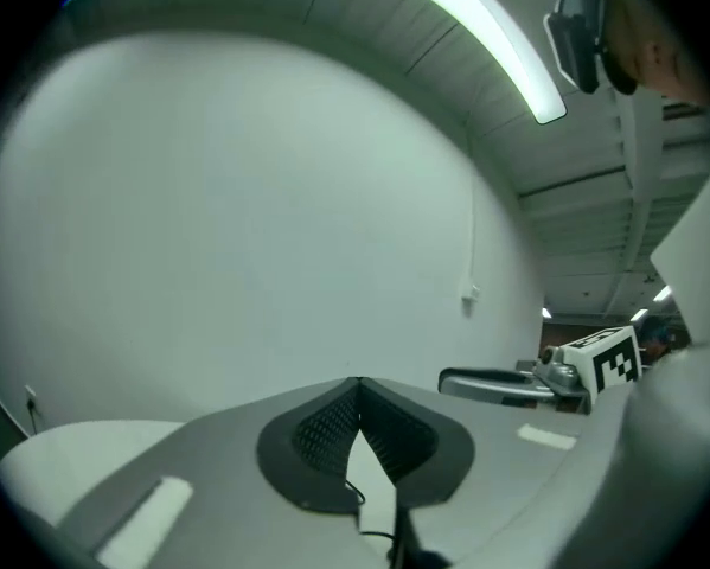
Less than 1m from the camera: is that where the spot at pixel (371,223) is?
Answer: Yes
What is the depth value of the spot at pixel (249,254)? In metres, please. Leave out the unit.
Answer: 0.393
